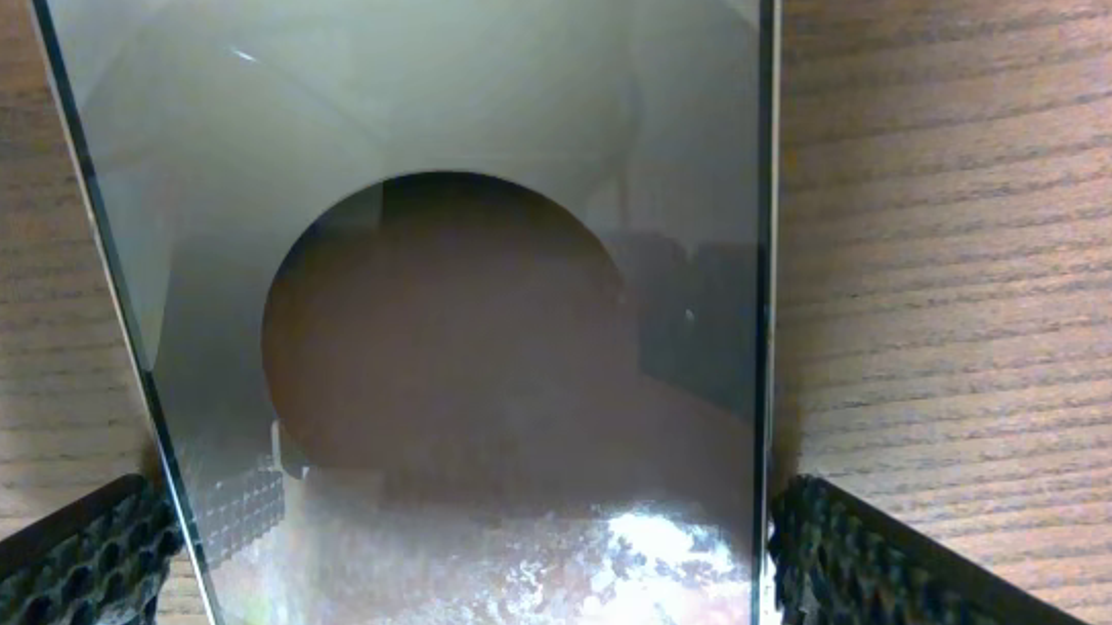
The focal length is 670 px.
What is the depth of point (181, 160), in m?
0.072
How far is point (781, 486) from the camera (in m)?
0.094
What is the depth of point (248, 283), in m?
0.077
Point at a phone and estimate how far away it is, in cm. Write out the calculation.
Position in the image: (420, 111)
Edge pixels: (109, 277), (771, 277)
Size in pixels = 771 - 109 = 662 px
Physical size ≈ 7.7 cm
Depth = focal length × physical size / size in pixels = 670 × 7.7 / 662 = 7.8 cm
